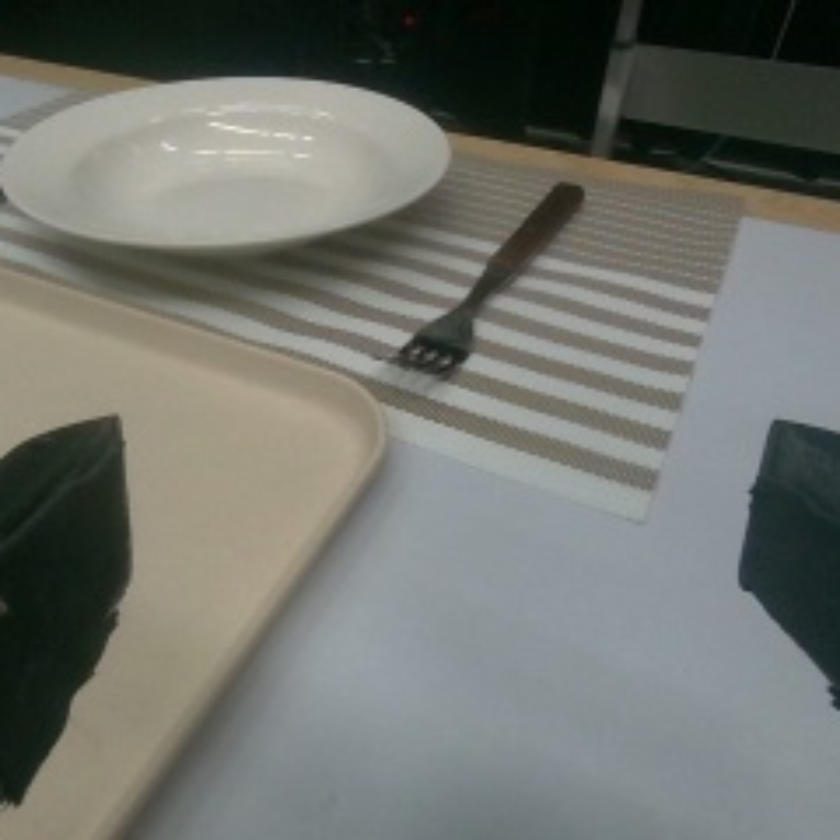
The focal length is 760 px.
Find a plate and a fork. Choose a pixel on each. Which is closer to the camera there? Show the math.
Plate: at (218, 166), depth ≈ 41.9 cm
Fork: at (439, 344), depth ≈ 29.6 cm
Depths: 29.6 < 41.9
Answer: fork
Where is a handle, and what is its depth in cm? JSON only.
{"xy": [558, 204], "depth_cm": 38.2}
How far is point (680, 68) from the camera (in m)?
1.512
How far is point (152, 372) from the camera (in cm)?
28.1
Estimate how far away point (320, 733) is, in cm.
17.9
